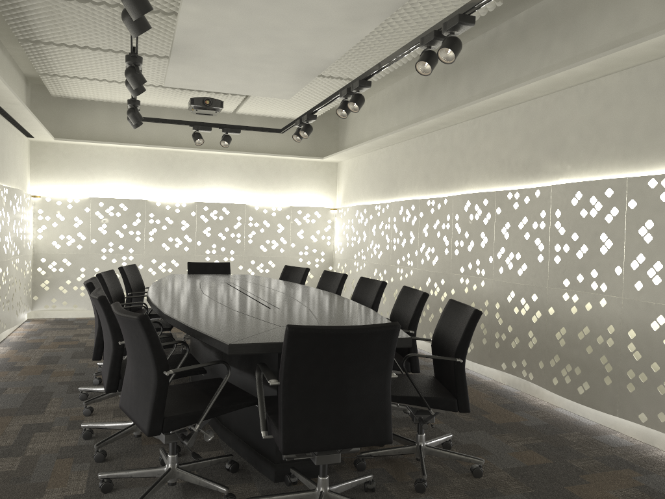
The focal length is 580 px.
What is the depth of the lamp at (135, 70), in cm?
339.3
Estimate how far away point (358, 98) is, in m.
3.764
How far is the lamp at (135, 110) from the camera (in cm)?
453.3
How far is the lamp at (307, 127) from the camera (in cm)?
494.2
